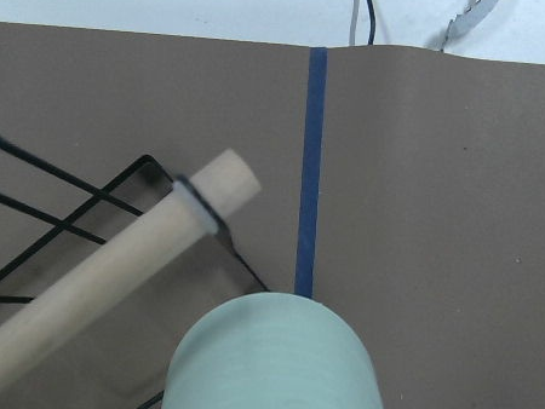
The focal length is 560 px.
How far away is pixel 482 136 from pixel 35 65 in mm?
263

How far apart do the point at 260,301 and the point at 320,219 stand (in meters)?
0.172

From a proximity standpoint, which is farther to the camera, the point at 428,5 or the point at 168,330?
the point at 428,5

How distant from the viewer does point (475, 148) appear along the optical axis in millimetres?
337

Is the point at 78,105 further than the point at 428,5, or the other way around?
the point at 428,5

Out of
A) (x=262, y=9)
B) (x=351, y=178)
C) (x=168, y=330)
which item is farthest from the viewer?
(x=262, y=9)

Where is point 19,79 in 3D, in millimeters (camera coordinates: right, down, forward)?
(-147, -73, 323)

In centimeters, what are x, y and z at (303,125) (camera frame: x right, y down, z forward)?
(1.8, -4.6, 33.2)

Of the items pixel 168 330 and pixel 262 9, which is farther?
pixel 262 9

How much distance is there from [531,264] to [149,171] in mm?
225

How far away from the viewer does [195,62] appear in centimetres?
33.3

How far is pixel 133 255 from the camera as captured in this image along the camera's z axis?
135 mm

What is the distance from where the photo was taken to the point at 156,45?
333 millimetres

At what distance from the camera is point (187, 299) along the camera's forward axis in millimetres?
313

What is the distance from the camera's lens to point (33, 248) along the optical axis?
0.308 meters

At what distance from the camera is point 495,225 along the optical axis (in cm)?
33.3

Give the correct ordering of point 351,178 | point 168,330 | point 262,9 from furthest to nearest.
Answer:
point 262,9, point 351,178, point 168,330

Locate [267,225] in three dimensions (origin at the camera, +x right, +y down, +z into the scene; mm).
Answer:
(-3, 12, 323)

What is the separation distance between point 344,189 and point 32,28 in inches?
8.09

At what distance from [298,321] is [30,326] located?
0.069 m

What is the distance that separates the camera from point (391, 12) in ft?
1.465

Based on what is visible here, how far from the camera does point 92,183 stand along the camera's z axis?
319mm

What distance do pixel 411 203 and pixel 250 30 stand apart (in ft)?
0.633
